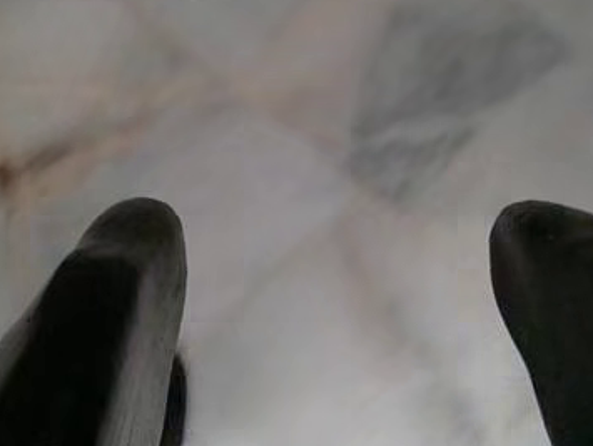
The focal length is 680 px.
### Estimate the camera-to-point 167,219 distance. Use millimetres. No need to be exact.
Roughly 125 millimetres.

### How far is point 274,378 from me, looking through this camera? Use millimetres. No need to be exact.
Roughly 665 millimetres.

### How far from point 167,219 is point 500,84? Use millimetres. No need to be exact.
Roughly 653 millimetres.

